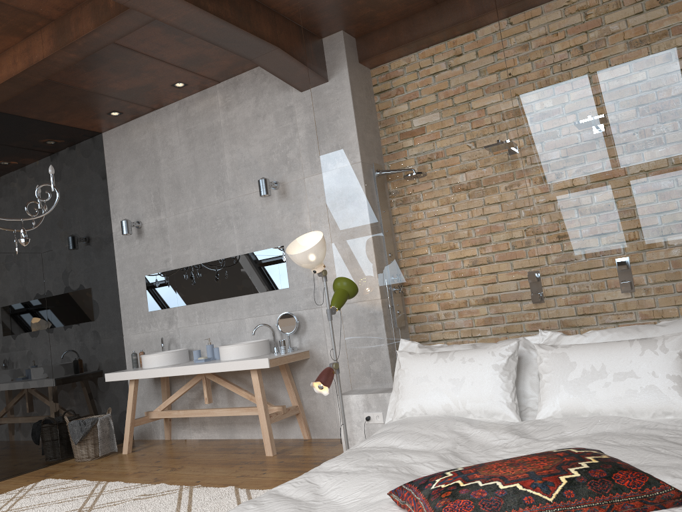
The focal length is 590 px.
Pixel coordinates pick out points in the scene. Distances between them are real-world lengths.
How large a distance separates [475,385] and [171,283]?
3821mm

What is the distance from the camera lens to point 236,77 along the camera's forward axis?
5.55m

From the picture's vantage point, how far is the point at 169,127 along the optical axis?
19.7 feet

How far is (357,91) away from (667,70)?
6.26 ft

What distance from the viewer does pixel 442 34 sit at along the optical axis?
150 inches

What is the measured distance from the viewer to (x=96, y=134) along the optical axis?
6.51m

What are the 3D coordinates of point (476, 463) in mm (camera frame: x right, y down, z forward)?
(558, 851, 2431)

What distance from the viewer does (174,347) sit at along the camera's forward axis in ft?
19.6

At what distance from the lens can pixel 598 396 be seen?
8.90 ft

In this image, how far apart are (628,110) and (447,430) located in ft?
6.52

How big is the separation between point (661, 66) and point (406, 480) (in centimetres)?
255

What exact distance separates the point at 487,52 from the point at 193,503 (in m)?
3.30

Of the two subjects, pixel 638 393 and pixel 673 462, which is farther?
pixel 638 393

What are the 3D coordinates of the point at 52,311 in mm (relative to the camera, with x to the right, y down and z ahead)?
(-2805, 534, 5739)

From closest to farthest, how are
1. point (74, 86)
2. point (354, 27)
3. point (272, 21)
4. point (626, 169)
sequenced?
point (626, 169), point (354, 27), point (272, 21), point (74, 86)

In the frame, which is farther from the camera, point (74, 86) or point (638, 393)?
point (74, 86)

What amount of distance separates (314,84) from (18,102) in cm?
302

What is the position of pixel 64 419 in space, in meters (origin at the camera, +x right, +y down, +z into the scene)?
(-2.65, 1.57, 5.66)

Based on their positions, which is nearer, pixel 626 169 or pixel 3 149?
pixel 626 169

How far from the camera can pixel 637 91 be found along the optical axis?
321 cm

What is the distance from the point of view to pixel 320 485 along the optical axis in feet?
7.64

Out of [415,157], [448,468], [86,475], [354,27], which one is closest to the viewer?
[448,468]

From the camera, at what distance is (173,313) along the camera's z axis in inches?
235
